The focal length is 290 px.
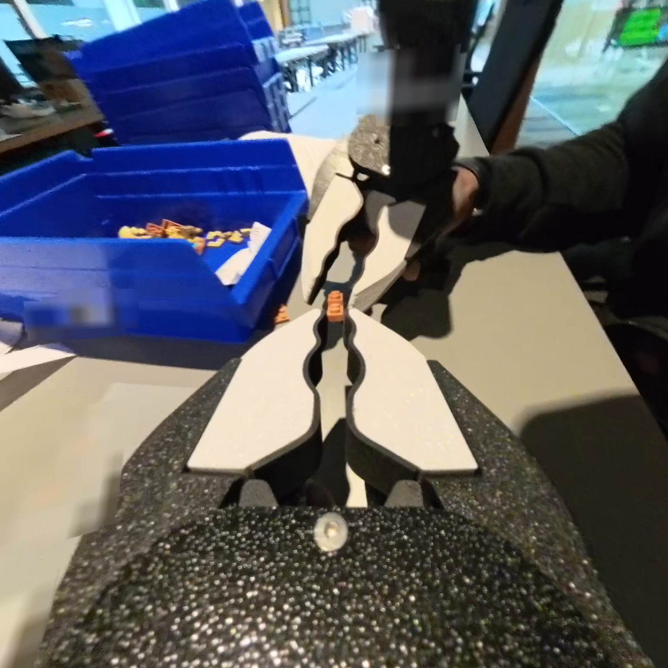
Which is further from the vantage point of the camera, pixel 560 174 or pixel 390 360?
pixel 560 174

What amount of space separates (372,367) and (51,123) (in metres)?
2.215

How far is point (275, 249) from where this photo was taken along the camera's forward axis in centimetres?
25.6

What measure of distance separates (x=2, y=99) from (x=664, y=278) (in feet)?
10.541

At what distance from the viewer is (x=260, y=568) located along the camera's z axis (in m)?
0.044

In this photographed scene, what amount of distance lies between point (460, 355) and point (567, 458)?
0.284 ft

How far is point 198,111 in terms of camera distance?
488mm

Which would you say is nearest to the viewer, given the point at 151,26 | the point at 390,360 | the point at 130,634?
the point at 130,634

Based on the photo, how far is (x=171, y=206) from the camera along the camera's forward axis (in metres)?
0.372

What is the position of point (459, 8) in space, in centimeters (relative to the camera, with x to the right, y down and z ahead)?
(5.3, -13.7, 12.2)

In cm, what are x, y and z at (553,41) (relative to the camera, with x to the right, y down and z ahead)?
(292.5, -388.9, 383.9)

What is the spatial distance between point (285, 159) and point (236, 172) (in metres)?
0.063

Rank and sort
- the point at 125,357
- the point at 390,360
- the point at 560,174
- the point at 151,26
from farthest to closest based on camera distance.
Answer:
the point at 151,26
the point at 560,174
the point at 125,357
the point at 390,360

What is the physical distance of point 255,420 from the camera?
0.240 ft

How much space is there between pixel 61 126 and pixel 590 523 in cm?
223.2

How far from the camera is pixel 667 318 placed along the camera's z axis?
20.9cm

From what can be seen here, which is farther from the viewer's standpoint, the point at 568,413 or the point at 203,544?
the point at 568,413

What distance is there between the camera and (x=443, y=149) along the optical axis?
0.636 feet

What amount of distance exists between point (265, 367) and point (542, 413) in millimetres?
184

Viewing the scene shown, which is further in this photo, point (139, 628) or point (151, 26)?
point (151, 26)

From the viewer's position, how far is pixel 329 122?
88.7 cm

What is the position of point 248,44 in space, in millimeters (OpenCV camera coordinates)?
(-126, -427, 427)

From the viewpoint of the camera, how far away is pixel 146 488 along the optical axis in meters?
0.059
